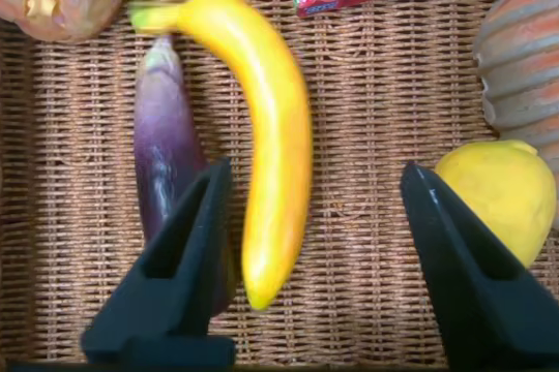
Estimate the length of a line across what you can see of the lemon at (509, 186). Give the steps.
Physical size ≈ 5.4 cm
Edge pixels: (469, 143), (550, 229)
Apparent size = √((550 - 469)² + (229 - 143)²) = 118 px
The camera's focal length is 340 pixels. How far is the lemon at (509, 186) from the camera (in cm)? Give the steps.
Depth = focal length · physical size / apparent size = 340 · 5.4 / 118 = 15.6 cm
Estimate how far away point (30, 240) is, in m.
0.206
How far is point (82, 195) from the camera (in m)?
0.209
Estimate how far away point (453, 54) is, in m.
0.207
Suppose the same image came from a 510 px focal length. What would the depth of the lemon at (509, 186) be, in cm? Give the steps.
Depth = focal length · physical size / apparent size = 510 · 5.4 / 118 = 23.3 cm
